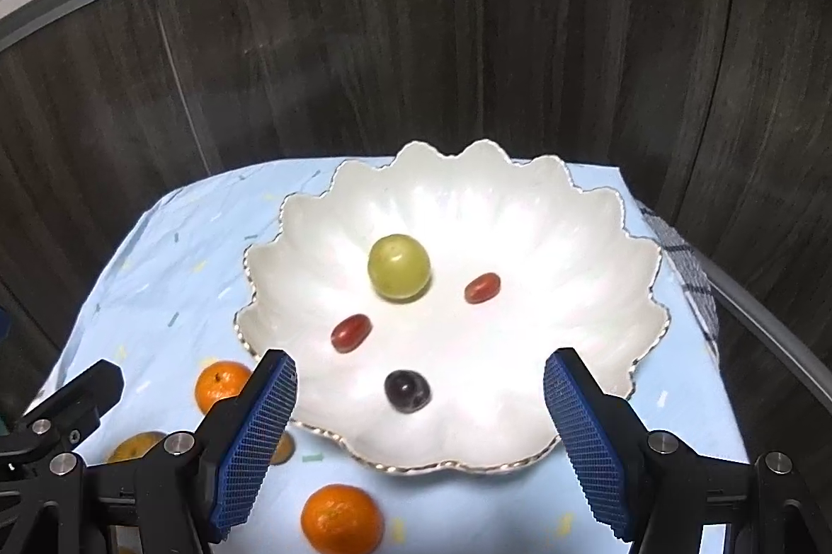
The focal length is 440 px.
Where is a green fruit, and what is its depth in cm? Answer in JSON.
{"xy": [399, 267], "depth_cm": 31.1}
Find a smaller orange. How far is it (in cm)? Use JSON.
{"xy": [221, 378], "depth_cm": 25.5}
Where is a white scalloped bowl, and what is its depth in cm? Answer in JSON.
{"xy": [563, 254], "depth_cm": 33.5}
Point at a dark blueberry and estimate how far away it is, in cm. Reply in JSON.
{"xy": [406, 388], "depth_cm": 25.1}
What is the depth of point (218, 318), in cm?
33.4
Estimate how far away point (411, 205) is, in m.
0.382
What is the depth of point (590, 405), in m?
0.086
